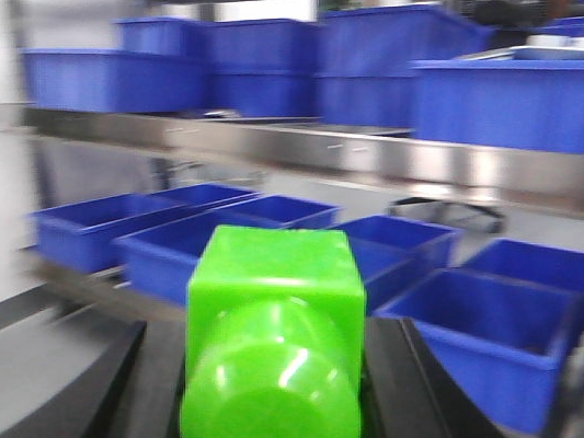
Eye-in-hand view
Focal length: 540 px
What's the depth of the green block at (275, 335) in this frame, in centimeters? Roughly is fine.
9 cm
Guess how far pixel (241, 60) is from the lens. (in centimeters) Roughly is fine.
179 cm
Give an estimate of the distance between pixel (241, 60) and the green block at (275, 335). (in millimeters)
1796 mm
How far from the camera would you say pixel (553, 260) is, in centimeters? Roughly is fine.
191 cm
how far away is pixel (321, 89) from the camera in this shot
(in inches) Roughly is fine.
67 in
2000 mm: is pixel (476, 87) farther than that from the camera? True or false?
false
